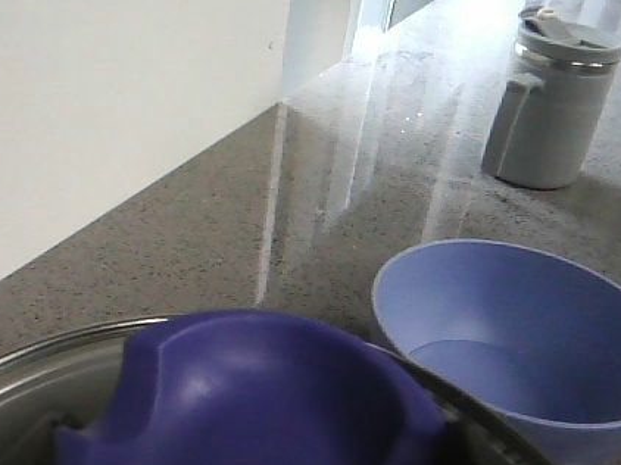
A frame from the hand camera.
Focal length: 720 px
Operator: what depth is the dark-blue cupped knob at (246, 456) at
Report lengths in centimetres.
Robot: 11.5 centimetres
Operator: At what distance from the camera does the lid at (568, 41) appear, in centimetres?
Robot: 59.3 centimetres
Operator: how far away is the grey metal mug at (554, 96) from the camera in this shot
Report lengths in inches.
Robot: 23.1 inches
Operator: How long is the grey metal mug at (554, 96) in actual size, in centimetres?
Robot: 14.4 centimetres
